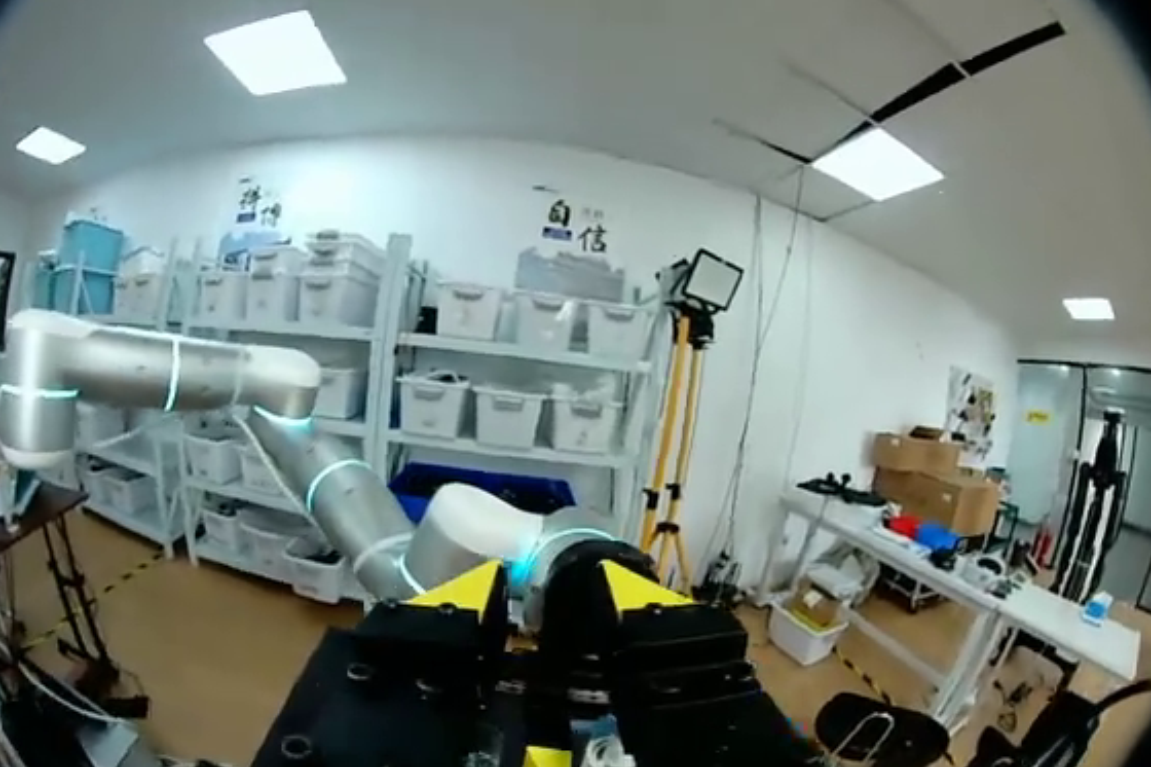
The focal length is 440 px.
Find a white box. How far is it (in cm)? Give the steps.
Pixel: (506, 412)
Endpoints: (476, 414), (538, 421)
Span in the image = √((538 - 476)² + (421 - 414)²) = 62 px
Physical span ≈ 24.8 cm
Depth = focal length · physical span / span in the image = 440 · 24.8 / 62 = 176.0 cm
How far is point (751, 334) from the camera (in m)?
2.475
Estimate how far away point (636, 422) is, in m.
2.165
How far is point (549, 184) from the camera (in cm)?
225.3
